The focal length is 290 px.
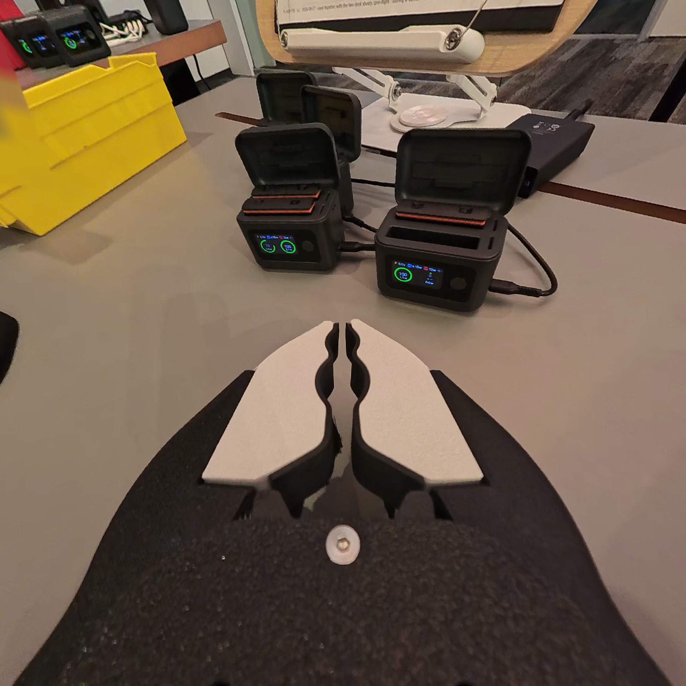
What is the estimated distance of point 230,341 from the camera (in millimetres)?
219

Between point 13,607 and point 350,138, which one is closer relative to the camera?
point 13,607

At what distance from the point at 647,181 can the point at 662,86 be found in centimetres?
273.2

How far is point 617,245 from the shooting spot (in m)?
0.22

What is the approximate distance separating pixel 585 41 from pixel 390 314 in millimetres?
3977

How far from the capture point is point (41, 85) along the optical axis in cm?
37.7

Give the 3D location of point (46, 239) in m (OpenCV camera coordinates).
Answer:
(-0.363, -0.126, 0.353)

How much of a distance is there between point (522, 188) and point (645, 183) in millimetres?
104

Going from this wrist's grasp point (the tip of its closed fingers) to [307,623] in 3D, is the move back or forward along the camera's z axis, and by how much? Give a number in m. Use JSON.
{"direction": "back", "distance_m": 0.103}

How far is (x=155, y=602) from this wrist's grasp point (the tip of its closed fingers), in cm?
11.5

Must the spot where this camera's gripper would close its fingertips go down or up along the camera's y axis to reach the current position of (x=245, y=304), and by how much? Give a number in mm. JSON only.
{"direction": "up", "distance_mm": 23}

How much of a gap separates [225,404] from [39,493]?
187 millimetres

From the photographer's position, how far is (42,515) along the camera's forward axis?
164 mm

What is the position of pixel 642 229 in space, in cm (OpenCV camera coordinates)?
(23.2, -8.8, 22.3)

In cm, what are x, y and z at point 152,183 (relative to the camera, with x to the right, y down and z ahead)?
(-26.6, -22.2, 40.1)

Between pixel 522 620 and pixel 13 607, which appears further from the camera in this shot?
pixel 13 607

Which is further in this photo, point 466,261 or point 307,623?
point 466,261

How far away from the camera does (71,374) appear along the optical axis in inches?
8.76

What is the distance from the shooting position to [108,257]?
1.021ft

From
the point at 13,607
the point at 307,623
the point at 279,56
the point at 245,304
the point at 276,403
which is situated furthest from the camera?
the point at 279,56

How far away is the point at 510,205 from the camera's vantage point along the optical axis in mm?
179

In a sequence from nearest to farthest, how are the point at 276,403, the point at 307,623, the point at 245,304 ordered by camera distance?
the point at 307,623
the point at 276,403
the point at 245,304

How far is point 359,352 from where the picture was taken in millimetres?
103

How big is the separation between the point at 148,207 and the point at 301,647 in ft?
1.50

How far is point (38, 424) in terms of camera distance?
20.0 centimetres

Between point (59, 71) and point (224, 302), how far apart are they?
0.63 metres

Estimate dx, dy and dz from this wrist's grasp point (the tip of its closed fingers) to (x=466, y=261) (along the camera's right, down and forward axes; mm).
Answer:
(71, -38, 22)
